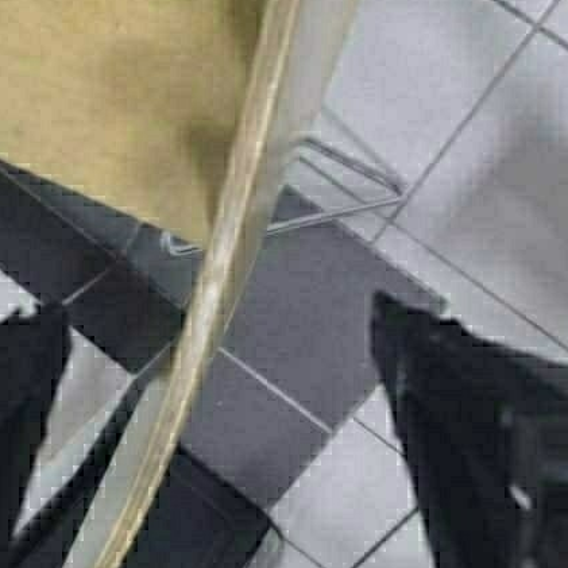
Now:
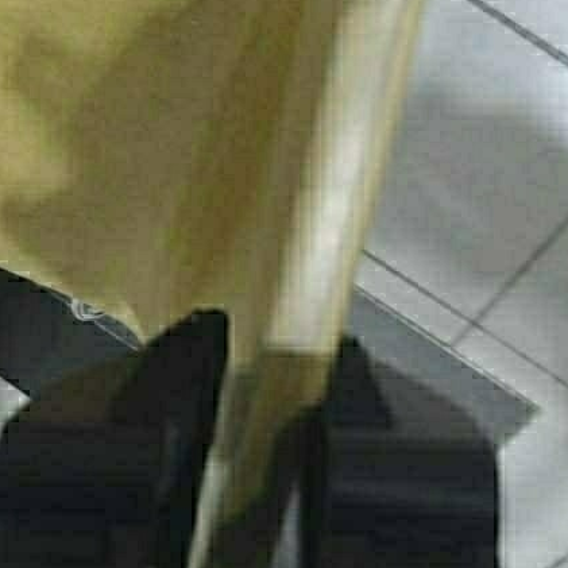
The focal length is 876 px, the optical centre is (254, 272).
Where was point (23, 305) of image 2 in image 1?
[53, 224]
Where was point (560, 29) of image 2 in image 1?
out of view
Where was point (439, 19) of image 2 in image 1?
out of view
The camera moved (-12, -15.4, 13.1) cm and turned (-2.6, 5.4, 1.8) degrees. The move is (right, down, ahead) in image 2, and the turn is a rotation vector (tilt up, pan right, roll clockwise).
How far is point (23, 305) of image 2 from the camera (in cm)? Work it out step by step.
Match in image 1: (53, 224)
Lens distortion: small
With the camera's turn undone = (53, 224) rotated by (2.6, -5.4, -1.8) degrees = (-39, 190)
Parallax in y = 190 - 305 = -115 px
Pixels from centre = 190 - 272 = -82 px
Depth = (focal length * move down - pixels from centre * move ahead) / parallax = (876 * (-15.4) - (-82) * 13.1) / (-115) = (-13490.4 - (-1074.2)) / (-115) = -12416.2 / (-115) = 108.0 cm
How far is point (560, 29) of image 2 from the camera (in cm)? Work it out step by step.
Match in image 1: out of view, so can't triangulate
Depth ≈ 73.7 cm
